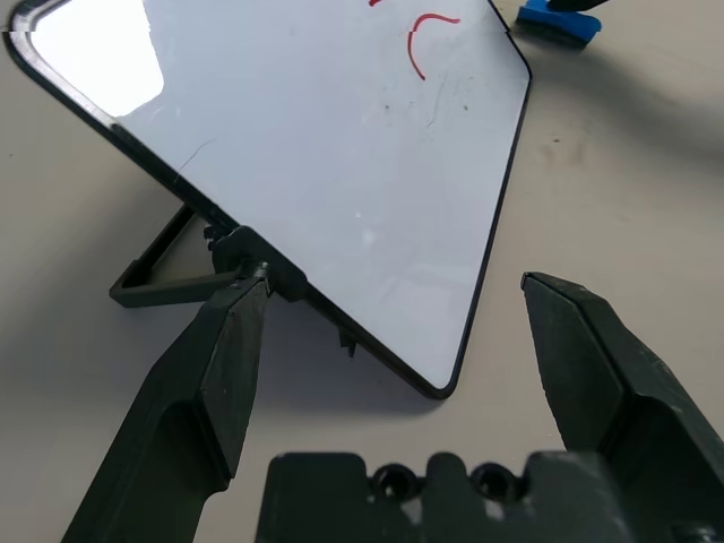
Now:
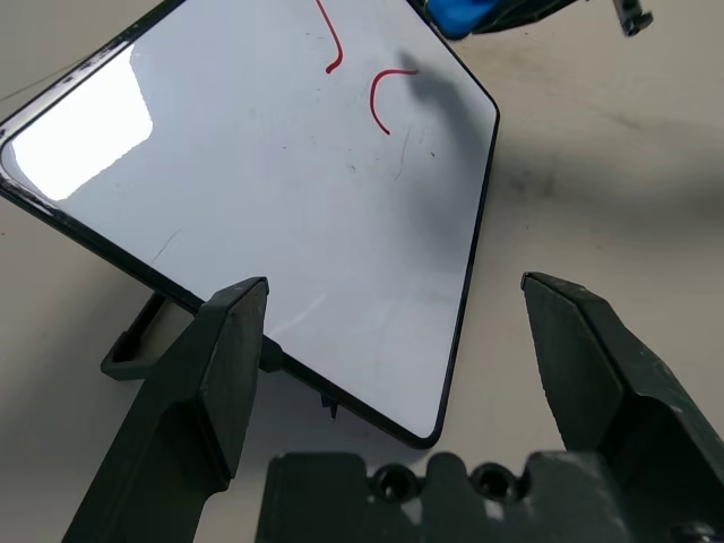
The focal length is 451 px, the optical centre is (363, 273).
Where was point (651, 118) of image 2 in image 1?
[688, 96]
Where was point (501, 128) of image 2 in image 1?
[533, 93]
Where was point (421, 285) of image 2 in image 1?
[446, 237]
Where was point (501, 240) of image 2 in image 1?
[527, 203]
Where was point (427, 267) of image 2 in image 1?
[452, 220]
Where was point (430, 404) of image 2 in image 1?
[447, 355]
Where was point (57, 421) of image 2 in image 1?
[64, 339]
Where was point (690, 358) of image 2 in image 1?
[711, 334]
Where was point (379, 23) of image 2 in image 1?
out of view
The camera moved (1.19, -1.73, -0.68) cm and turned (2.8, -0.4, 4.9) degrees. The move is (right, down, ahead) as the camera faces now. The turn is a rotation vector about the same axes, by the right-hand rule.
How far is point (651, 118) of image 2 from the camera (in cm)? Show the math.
Same point in image 1: (688, 96)
Lens distortion: small
Corrected for the turn = (688, 96) rotated by (-2.8, 0.4, -4.9) degrees = (671, 94)
Parallax in y = 94 − 118 = -24 px
Pixels from centre = 94 − 273 = -179 px
Depth = (focal length × move down − pixels from centre × move ahead) ÷ parallax = (451 × (-1.73) − (-179) × (-0.68)) ÷ (-24) = (-780.23 − 121.72) ÷ (-24) = -901.95 ÷ (-24) = 37.6 cm
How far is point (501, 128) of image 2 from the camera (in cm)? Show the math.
Same point in image 1: (533, 93)
Lens distortion: small
Corrected for the turn = (533, 93) rotated by (-2.8, 0.4, -4.9) degrees = (519, 104)
Parallax in y = 104 − 128 = -24 px
Pixels from centre = 104 − 273 = -169 px
Depth = (focal length × move down − pixels from centre × move ahead) ÷ parallax = (451 × (-1.73) − (-169) × (-0.68)) ÷ (-24) = (-780.23 − 114.92) ÷ (-24) = -895.15 ÷ (-24) = 37.3 cm
